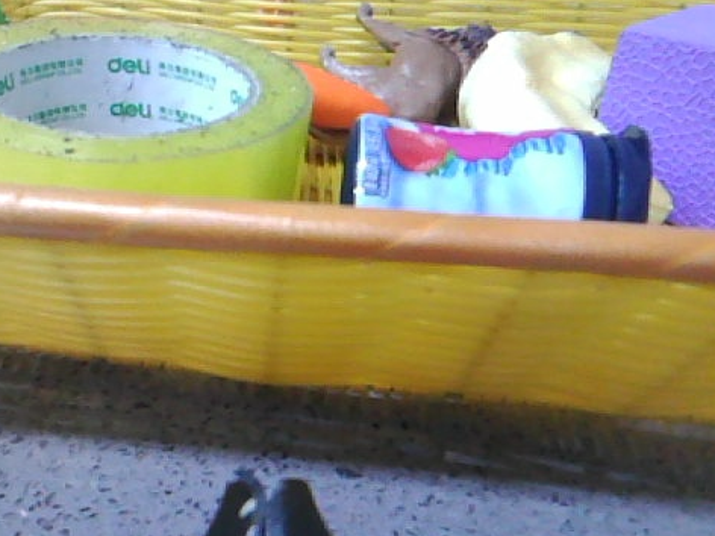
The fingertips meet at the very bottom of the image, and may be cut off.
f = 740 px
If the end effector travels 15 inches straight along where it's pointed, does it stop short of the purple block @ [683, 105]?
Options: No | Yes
No
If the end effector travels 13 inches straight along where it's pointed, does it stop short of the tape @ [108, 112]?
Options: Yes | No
No
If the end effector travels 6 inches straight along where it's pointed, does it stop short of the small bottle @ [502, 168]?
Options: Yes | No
No
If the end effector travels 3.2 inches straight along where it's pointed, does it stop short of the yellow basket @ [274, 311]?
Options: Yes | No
No
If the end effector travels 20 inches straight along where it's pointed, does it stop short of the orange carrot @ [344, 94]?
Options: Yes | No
No
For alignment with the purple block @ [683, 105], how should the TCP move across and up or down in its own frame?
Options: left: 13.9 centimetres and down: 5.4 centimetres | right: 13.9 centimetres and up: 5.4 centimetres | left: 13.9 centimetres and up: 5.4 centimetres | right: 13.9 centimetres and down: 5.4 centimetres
right: 13.9 centimetres and up: 5.4 centimetres
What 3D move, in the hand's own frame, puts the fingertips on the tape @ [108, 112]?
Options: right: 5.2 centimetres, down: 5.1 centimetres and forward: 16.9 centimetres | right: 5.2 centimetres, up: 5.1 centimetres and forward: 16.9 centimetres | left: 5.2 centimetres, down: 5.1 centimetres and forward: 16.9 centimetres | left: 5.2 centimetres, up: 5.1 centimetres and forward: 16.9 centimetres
left: 5.2 centimetres, up: 5.1 centimetres and forward: 16.9 centimetres
